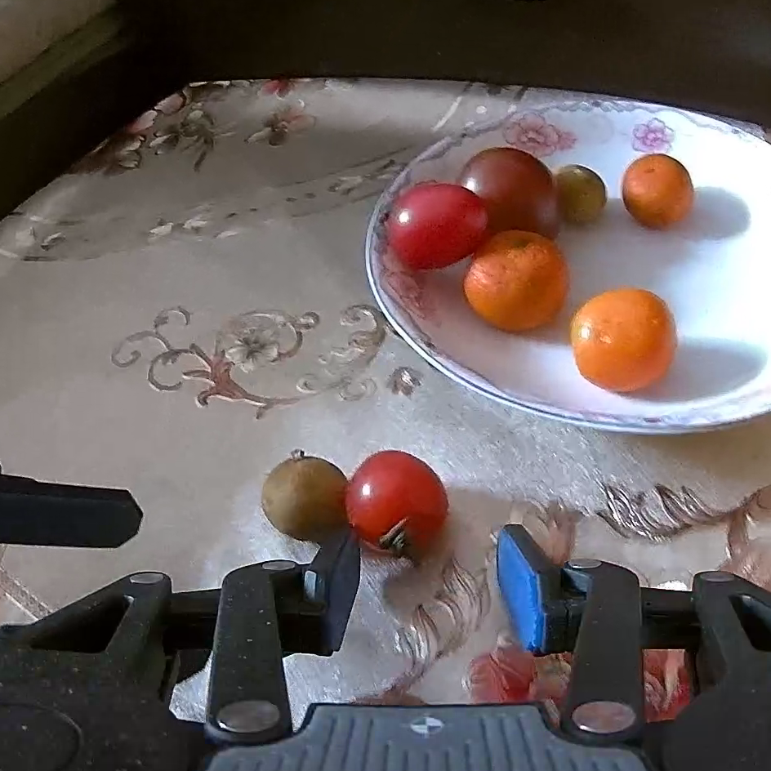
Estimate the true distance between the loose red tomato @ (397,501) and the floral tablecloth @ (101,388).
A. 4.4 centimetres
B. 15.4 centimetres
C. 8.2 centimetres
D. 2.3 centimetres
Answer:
B
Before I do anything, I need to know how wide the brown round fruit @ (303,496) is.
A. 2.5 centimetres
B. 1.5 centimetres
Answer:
A
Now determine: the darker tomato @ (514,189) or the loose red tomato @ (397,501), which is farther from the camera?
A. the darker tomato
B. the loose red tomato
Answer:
A
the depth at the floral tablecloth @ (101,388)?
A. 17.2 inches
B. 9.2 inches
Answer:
B
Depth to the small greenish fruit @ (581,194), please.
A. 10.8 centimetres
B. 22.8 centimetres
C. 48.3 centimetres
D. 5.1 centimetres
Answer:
B
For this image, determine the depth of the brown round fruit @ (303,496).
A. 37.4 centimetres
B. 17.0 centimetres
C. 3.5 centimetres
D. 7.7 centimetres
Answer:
B
